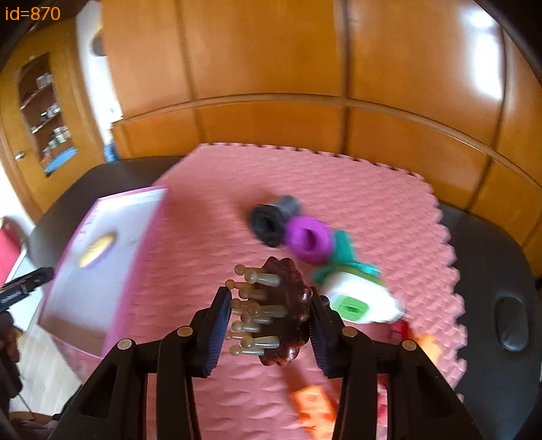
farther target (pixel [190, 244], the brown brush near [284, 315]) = Pixel [190, 244].
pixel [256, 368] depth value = 167 mm.
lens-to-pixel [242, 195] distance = 342 mm.
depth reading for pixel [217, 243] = 274 mm.
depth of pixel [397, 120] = 309 mm.
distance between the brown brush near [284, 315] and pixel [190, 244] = 220 mm.
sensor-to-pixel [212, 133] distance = 497 mm.
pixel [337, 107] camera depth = 347 mm.
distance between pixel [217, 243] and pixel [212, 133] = 370 mm.
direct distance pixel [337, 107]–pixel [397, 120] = 128 mm.
